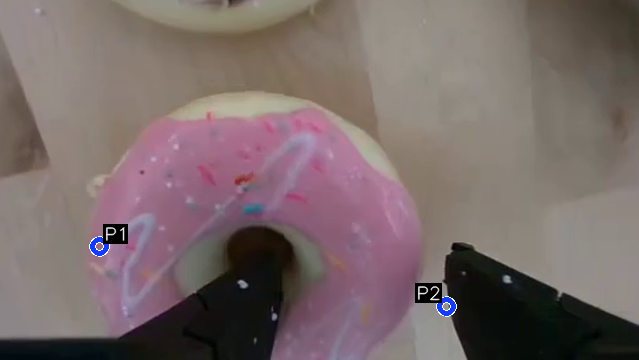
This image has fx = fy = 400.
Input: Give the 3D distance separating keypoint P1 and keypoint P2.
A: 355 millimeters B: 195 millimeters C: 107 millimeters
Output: C
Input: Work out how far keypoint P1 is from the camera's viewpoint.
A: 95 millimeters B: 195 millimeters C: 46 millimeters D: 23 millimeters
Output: A
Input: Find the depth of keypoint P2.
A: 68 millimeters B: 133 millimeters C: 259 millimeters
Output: B
